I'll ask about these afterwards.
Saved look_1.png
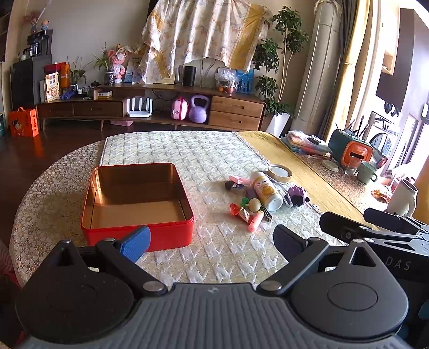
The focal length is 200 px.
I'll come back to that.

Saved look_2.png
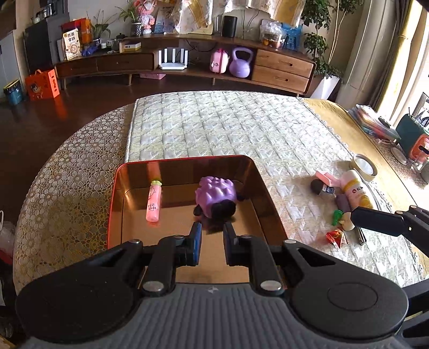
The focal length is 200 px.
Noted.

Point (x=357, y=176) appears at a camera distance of 30.4 cm.
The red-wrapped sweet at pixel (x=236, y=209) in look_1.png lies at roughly 41.2 cm from the camera.
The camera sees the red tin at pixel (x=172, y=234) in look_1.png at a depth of 30.4 cm.
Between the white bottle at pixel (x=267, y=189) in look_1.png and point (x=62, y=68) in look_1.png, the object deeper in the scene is point (x=62, y=68) in look_1.png.
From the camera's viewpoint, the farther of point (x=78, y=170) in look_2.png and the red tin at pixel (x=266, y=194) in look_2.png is point (x=78, y=170) in look_2.png.
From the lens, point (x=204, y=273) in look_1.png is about 29.5 cm away.
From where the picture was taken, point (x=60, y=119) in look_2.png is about 125.3 cm away.
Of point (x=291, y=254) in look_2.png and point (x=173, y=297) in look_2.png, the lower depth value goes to point (x=173, y=297) in look_2.png.
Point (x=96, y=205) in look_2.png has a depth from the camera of 27.1 cm.
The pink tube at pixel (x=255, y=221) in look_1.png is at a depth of 39.5 cm.
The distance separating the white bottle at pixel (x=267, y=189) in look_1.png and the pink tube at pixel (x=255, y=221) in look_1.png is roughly 9.3 cm.
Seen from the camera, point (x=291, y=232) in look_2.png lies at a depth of 27.1 cm.
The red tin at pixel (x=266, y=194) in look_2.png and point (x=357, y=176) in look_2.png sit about 22.0 cm from each other.
